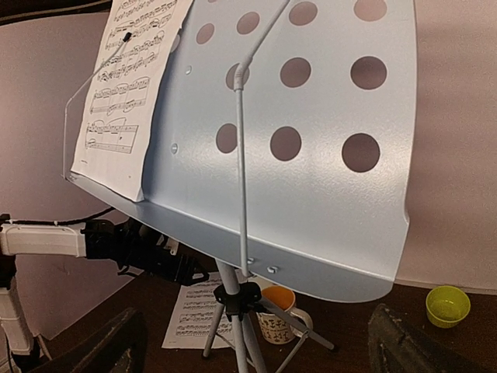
**If the image were cropped to keep only x >= width / 2, would the page seen at x=114, y=132 be cut out?
A) yes
B) no**
A) yes

**If the camera image were accidentally flipped horizontally once, which side of the gripper would the page seen at x=114, y=132 be on, right or left?
A) left
B) right**
B) right

